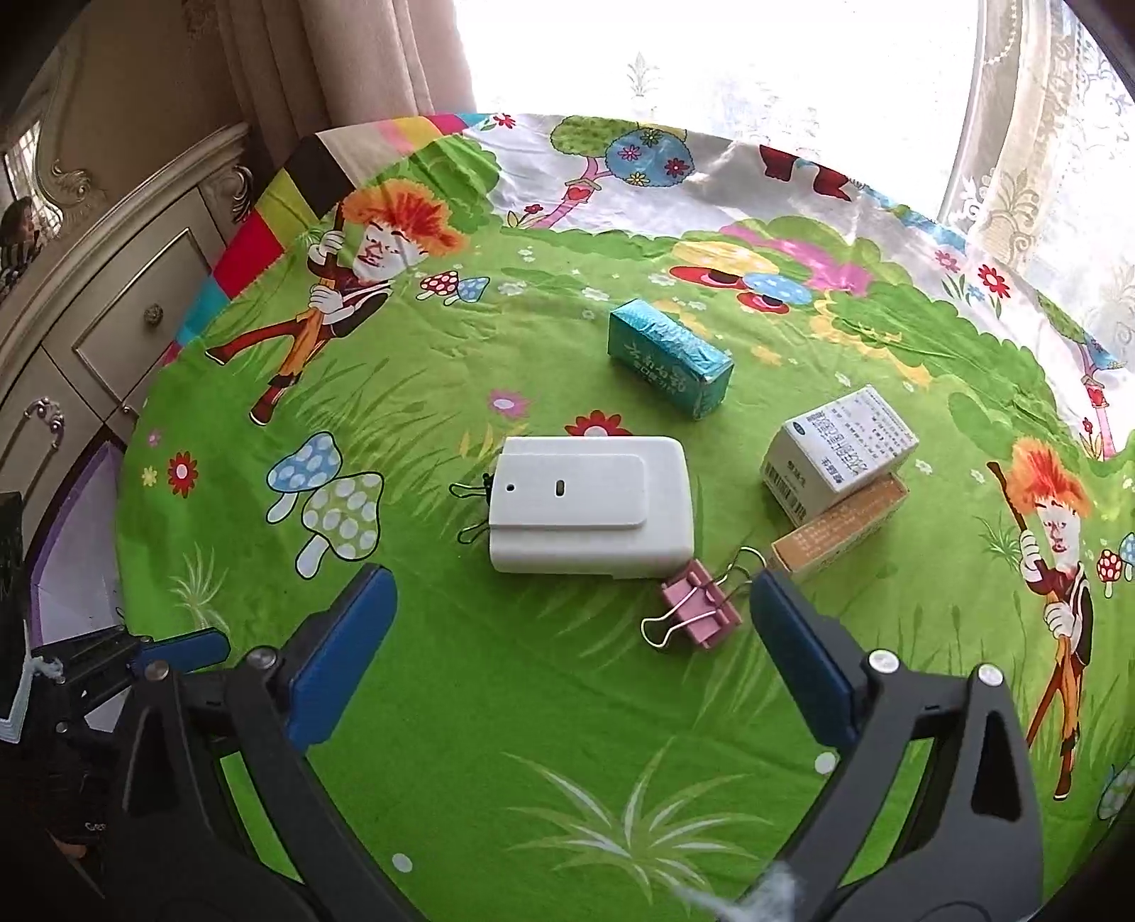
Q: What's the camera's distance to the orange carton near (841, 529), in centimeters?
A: About 15.0 centimeters.
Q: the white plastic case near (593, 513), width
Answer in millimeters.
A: About 83 millimeters.
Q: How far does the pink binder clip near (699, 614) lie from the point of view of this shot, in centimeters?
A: About 14.9 centimeters.
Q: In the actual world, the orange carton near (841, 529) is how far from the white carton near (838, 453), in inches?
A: About 1.3 inches.
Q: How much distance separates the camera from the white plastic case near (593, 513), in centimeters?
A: About 17.0 centimeters.
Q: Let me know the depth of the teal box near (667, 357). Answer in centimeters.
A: About 21.6 centimeters.
